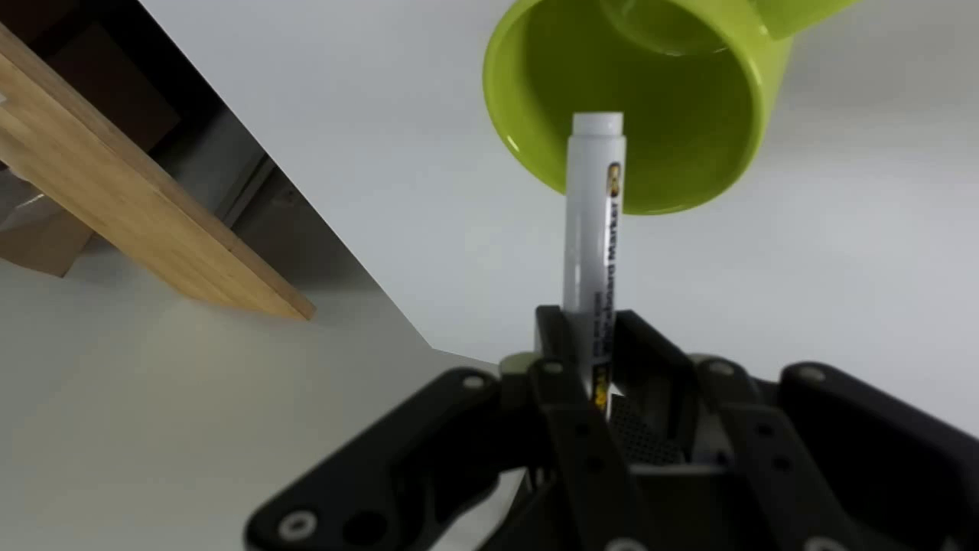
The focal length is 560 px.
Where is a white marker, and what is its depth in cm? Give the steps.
Pixel: (593, 199)
Endpoints: (563, 262), (615, 265)
Apparent size = √((615 − 563)² + (265 − 262)²) = 52 px
Physical size ≈ 1.4 cm
Depth = focal length × physical size ÷ apparent size = 560 × 1.4 ÷ 52 = 15.1 cm
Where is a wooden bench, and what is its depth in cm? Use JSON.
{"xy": [154, 199], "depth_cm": 88.7}
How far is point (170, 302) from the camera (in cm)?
136.2
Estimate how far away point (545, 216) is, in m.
0.39
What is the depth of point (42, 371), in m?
1.34
